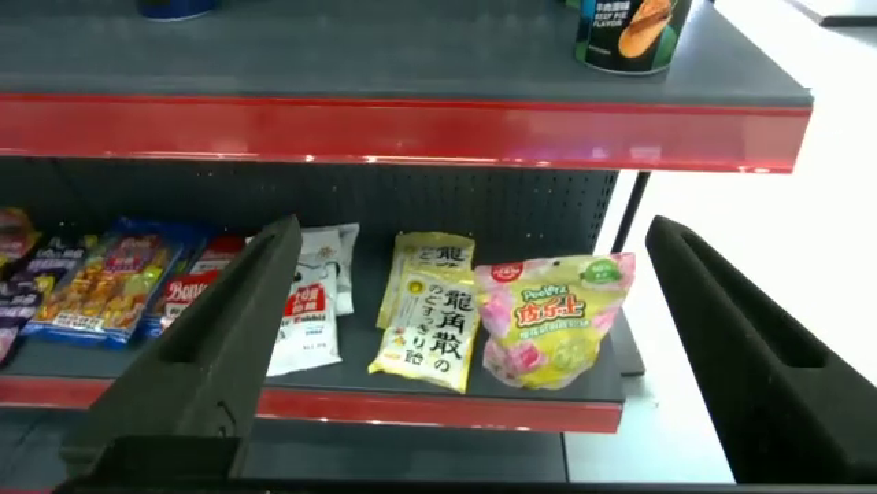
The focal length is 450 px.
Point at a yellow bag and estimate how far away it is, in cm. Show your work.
Position in the image: (428, 342)
Edges: (390, 315), (474, 334)
Size in pixels = sqrt((474 - 390)^2 + (334 - 315)^2) = 86 px
Physical size ≈ 12.2 cm
Distance = focal length * physical size / size in pixels = 450 * 12.2 / 86 = 63.8 cm
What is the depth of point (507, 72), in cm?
29.7
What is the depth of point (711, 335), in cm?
9.6
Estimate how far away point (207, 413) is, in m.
0.074
